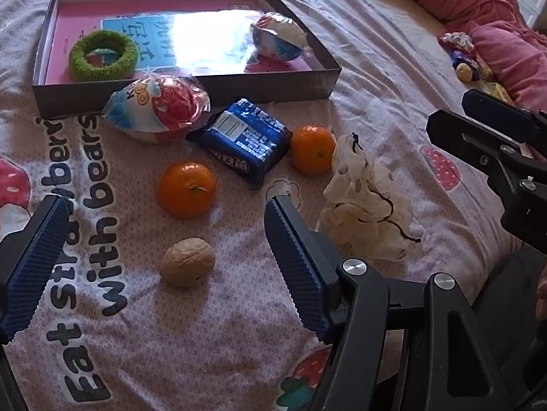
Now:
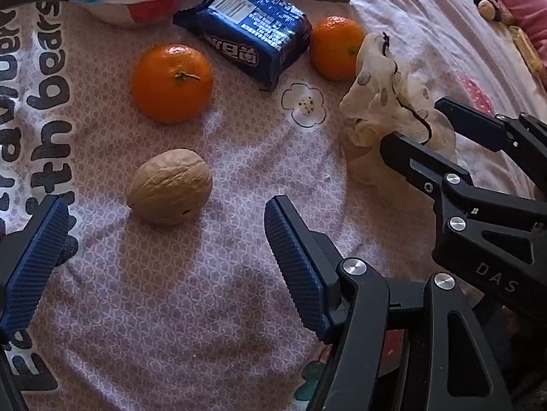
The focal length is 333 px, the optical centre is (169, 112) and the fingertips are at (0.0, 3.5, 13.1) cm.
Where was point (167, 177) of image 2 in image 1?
[186, 258]
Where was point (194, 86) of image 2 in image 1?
[202, 194]
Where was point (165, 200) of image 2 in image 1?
[184, 271]
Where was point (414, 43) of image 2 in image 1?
[382, 130]
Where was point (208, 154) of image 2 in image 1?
[212, 238]
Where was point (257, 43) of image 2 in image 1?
[248, 157]
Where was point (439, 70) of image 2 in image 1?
[403, 150]
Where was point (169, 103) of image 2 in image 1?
[185, 205]
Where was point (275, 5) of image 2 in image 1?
[263, 121]
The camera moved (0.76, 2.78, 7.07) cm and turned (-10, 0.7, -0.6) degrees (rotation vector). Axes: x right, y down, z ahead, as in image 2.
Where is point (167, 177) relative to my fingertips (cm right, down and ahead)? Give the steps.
Match in image 1: (186, 258)
Lens distortion: too large to triangulate
Depth by eye ≈ 12.1 cm
Right of the camera = (x - centre x) × depth / focal length = (167 - 169) × 12.1 / 333 = -0.1 cm
Down from the camera = (y - centre y) × depth / focal length = (177 - 112) × 12.1 / 333 = 2.4 cm
Offset = (right, down, depth) - fingertips = (-0.1, 2.4, 12.1) - (0.0, 3.5, 13.1) = (-0.1, -1.1, -1.0) cm
If I closed now, would that point be between the fingertips? maybe
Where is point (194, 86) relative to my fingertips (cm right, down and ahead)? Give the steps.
Match in image 1: (202, 194)
Lens distortion: small
Without the rotation = (202, 194) rotated by (10, -0.7, 0.6) degrees = (197, 135)
Shift in y = 135 - 86 = 49 px
Pixels from centre = 135 - 112 = 23 px
Depth = (focal length × move down - pixels from centre × move ahead) / shift = (333 × 2.78 - 23 × 7.07) / 49 = (925.74 - 162.61) / 49 = 763.13 / 49 = 15.6 cm
Right of the camera = (x - centre x) × depth / focal length = (194 - 169) × 15.6 / 333 = 1.2 cm
Down from the camera = (y - centre y) × depth / focal length = (86 - 112) × 15.6 / 333 = -1.2 cm
Offset = (right, down, depth) - fingertips = (1.2, -1.2, 15.6) - (0.0, 3.5, 13.1) = (1.2, -4.7, 2.5) cm
If I closed now, would that point be between the fingertips? no
